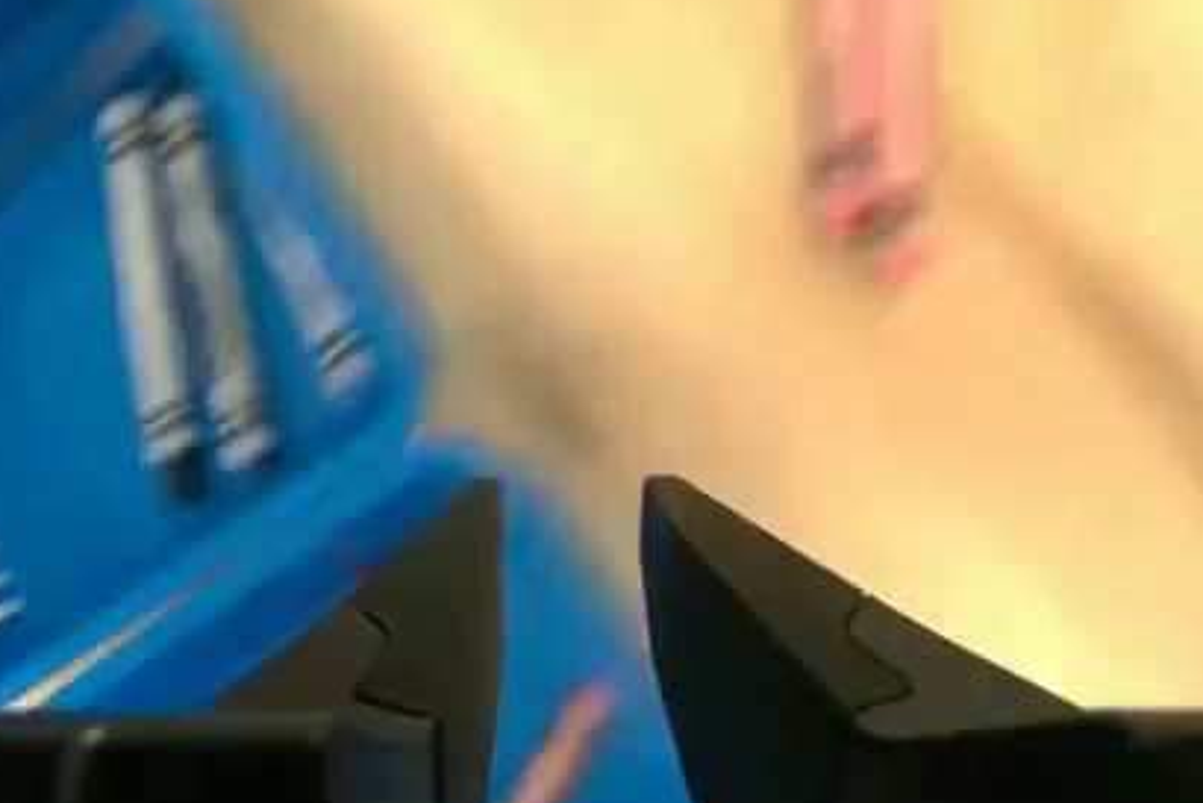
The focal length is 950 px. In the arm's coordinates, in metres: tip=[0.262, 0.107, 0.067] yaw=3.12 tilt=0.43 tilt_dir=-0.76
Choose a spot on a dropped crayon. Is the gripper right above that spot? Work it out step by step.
Dropped crayon: pixel (560, 751)
Where the gripper would land: (676, 414)
Offset right in the picture ≈ -0.021 m
Offset up in the picture ≈ -0.066 m
Picture right, in the arm's axes = (cos(yaw), sin(yaw)) = (cos(3.12), sin(3.12)) = (-1.000, 0.022)
Picture up, in the arm's axes = (-sin(yaw), cos(yaw)) = (-0.022, -1.000)
Move = offset right × picture right + offset up × picture up = -0.021 × (-1.000, 0.022) + (-0.066) × (-0.022, -1.000) = (0.022, 0.066) m
Goal = tip + move = (0.262, 0.107) + (0.022, 0.066) = (0.284, 0.173) m
Length of the move = √(0.022² + 0.066²) = 0.070 m
Lined up (within 0.02 m)? 0.070 ≥ 0.02, so no
